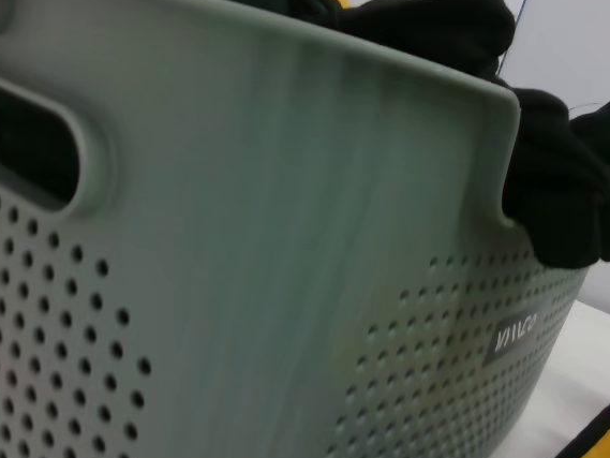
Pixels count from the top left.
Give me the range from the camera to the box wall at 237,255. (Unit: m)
0.164 metres.
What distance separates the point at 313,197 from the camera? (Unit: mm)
160 millimetres.
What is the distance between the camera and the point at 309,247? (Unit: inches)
6.5 inches.
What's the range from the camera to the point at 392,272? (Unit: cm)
18.5 centimetres.
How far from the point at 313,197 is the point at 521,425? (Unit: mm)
329 millimetres.
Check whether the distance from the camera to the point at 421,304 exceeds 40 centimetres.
No.
